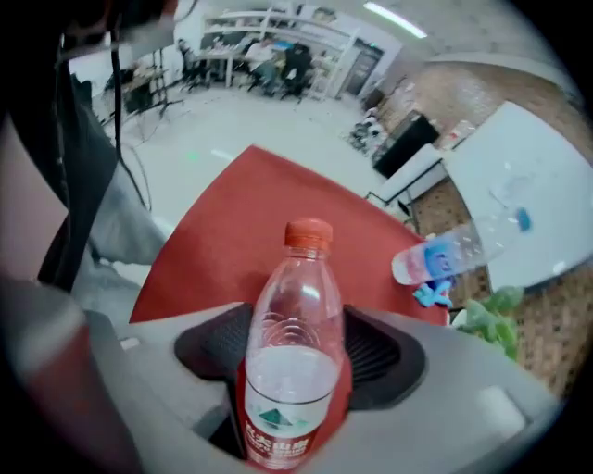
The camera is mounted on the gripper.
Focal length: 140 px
how far away is the surface at (389, 193) from the camera in this shot
Roughly is fine. Tell me briefly. It's about 1.5 m away.
Where in the image can you see a bottle? If it isn't there, say "not visible". (298, 300)
Along the viewing direction, how far away is the surface at (389, 184)? Roughly is fine. Tell me briefly. That's 1.5 m.
